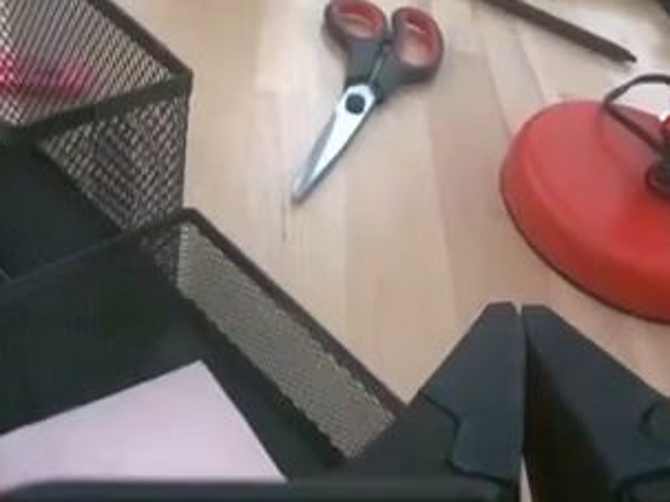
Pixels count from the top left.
As far as I can tell, the surface at x=100, y=160 is 205 millimetres from the camera.
The scene depth at the surface at x=374, y=215 is 332 millimetres.
From the camera's viewpoint, the farther of the surface at x=427, y=69 and the surface at x=646, y=246 is the surface at x=427, y=69.
The surface at x=91, y=463 is at a depth of 218 millimetres.
From the lens, the surface at x=138, y=293 is about 246 millimetres away.
In camera coordinates, the surface at x=237, y=297 has a depth of 240 millimetres.
